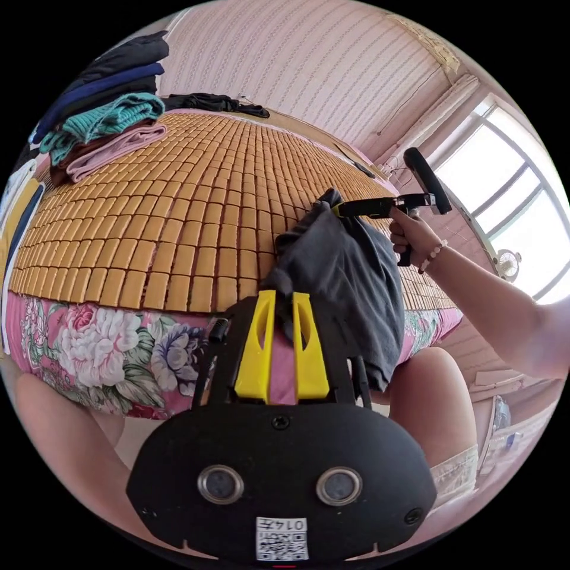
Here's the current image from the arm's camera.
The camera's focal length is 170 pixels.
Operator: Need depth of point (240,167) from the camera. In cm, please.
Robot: 26.6 cm
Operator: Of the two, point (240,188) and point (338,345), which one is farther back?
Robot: Point (240,188)
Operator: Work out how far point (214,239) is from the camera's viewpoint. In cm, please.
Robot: 17.5 cm
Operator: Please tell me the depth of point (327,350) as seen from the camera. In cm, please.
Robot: 7.8 cm
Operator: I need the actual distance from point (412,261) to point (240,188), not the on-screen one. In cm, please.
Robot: 31.1 cm
